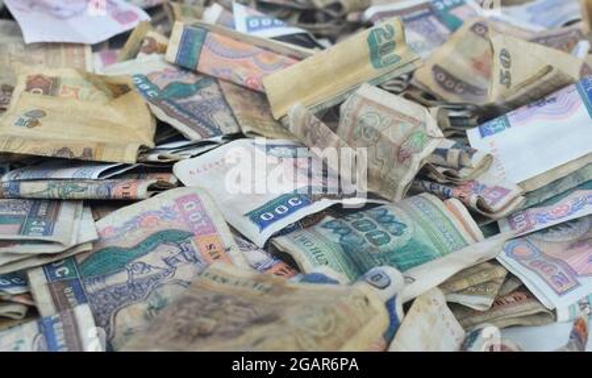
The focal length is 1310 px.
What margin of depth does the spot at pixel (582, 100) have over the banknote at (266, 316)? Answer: Roughly 7.1 inches farther from the camera.
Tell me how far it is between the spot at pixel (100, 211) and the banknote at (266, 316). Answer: My estimate is 6.6 inches.
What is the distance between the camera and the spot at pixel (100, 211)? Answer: About 29.6 inches.
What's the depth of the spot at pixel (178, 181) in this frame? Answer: About 30.7 inches.
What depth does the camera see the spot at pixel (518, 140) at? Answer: Its depth is about 31.6 inches.
